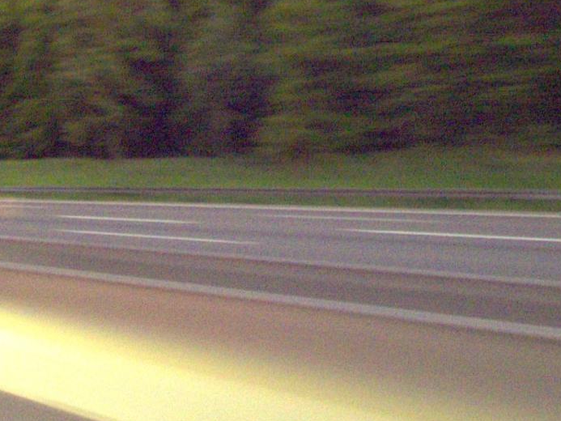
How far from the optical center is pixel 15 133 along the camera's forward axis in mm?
69469

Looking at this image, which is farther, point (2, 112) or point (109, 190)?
point (2, 112)

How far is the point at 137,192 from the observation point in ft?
129

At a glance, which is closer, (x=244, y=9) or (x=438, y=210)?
(x=438, y=210)

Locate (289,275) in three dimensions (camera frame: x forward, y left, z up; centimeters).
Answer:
(1125, -11, -87)

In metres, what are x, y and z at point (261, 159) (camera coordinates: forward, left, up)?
(44.31, 1.08, 2.76)

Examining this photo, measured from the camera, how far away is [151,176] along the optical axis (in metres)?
47.6

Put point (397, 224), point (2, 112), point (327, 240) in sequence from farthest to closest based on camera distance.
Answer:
1. point (2, 112)
2. point (397, 224)
3. point (327, 240)

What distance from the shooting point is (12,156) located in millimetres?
72713

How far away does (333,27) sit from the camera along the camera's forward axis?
3989cm

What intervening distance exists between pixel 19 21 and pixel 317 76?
123 ft

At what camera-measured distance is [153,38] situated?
185 feet

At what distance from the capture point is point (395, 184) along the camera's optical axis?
118 feet

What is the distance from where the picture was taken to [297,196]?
3632 centimetres

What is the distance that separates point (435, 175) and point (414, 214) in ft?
34.1

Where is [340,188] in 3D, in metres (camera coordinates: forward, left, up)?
(31.61, -2.31, 0.85)

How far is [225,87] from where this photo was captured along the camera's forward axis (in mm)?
45608

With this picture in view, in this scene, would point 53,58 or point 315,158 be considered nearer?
point 315,158

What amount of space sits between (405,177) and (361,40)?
25.8 feet

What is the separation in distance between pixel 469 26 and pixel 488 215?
1560 centimetres

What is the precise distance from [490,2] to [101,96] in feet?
87.6

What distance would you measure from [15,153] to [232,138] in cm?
2518

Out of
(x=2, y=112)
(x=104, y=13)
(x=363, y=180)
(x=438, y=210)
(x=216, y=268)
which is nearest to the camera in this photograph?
(x=216, y=268)
